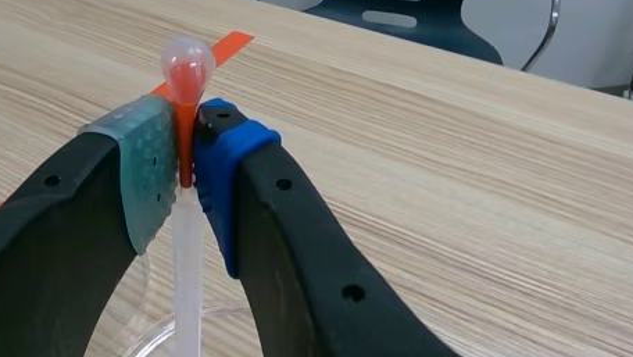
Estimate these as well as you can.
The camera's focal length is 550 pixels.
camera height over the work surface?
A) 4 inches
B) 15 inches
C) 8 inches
C) 8 inches
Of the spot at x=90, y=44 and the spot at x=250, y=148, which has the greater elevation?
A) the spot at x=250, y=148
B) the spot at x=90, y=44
A) the spot at x=250, y=148
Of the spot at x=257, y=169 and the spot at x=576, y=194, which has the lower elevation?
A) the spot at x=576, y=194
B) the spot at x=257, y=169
A) the spot at x=576, y=194
